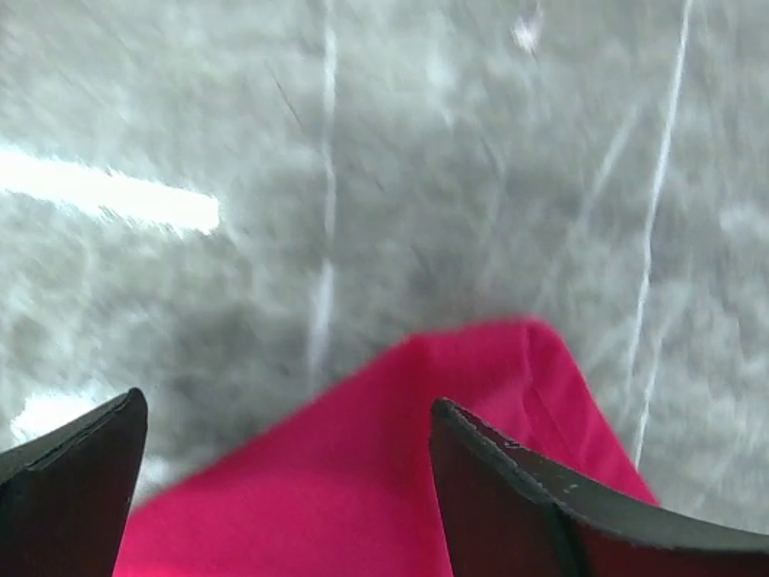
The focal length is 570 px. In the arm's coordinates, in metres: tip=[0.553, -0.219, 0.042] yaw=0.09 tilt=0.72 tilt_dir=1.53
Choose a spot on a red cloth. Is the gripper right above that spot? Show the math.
Red cloth: pixel (292, 566)
Going straight down, the gripper lands at: (280, 388)
Gap right in the image ≈ 0.004 m
Gap up in the image ≈ -0.059 m
Image right, in the arm's axes = (cos(yaw), sin(yaw)) = (cos(0.09), sin(0.09)) = (0.996, 0.090)
Image up, in the arm's axes = (-sin(yaw), cos(yaw)) = (-0.090, 0.996)
Move = gap right × image right + gap up × image up = 0.004 × (0.996, 0.090) + (-0.059) × (-0.090, 0.996) = (0.009, -0.058) m
Target = tip + move = (0.553, -0.219) + (0.009, -0.058) = (0.562, -0.277) m
Distance to move = √(0.009² + (-0.058)²) = 0.059 m
Lined up (within 0.02 m)? 0.059 ≥ 0.02, so no
